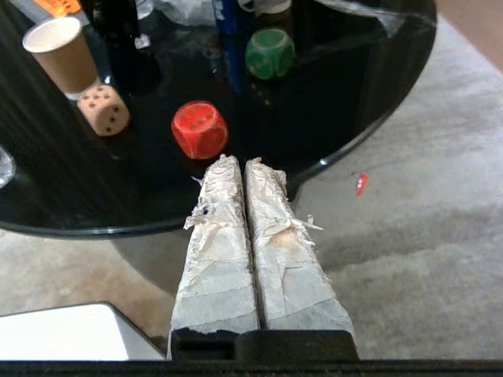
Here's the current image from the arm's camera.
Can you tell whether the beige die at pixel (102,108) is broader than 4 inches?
No.
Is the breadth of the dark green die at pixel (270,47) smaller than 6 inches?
Yes.
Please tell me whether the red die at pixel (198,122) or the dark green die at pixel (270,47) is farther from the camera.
The dark green die.
